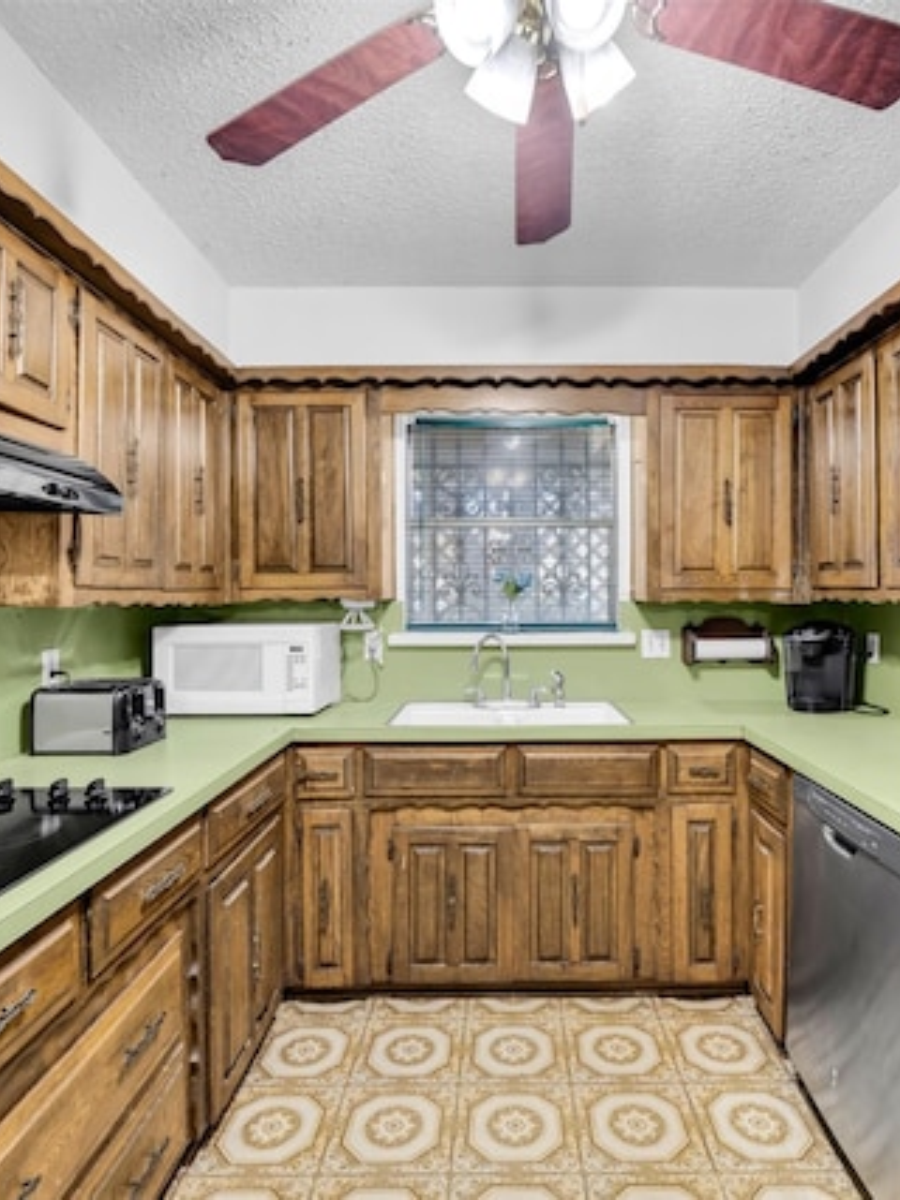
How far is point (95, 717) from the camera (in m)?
2.107
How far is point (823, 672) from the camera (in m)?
2.809
